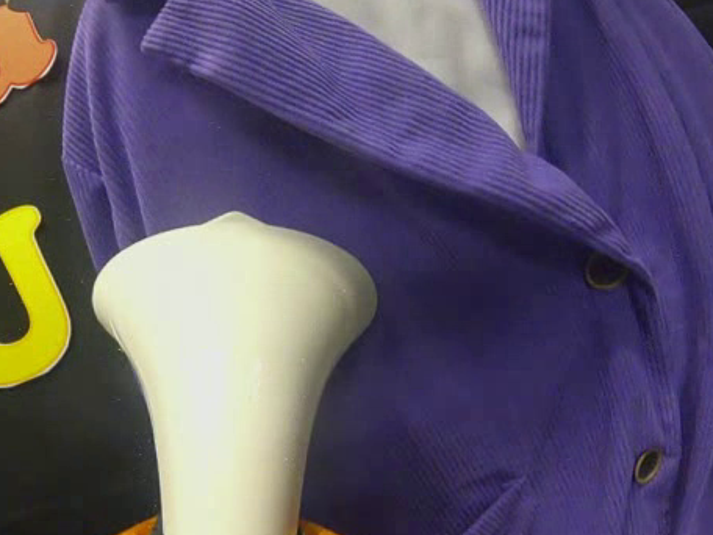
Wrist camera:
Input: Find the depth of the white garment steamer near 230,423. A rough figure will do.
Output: about 117 millimetres
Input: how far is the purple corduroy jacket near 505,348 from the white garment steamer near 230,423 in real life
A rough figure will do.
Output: about 154 millimetres
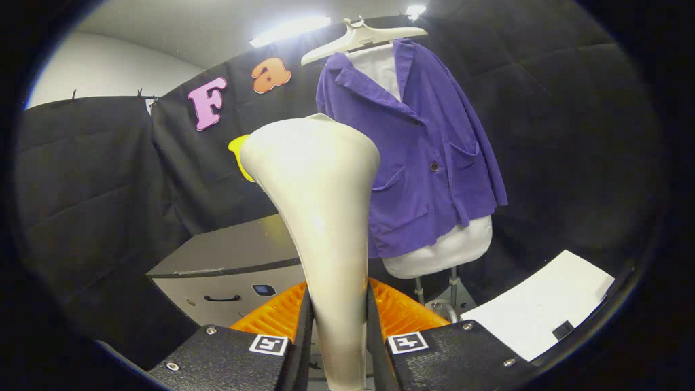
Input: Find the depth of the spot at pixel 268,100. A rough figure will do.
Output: about 1035 millimetres
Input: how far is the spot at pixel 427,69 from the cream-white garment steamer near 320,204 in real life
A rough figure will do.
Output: about 489 millimetres
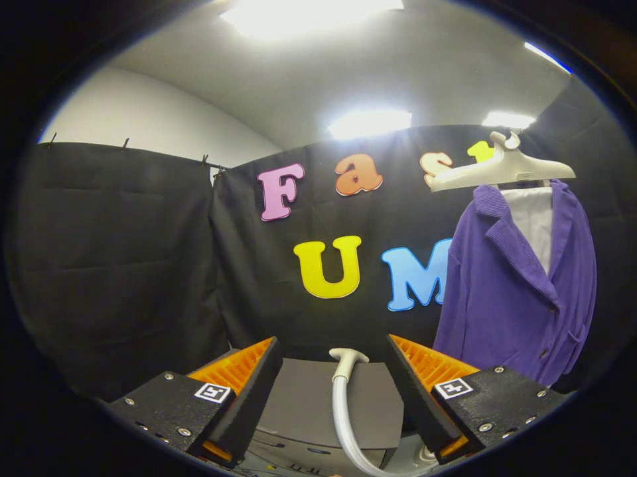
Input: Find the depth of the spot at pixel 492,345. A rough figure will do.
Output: about 246 millimetres
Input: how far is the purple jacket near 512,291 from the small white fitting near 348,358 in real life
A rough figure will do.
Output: about 397 millimetres
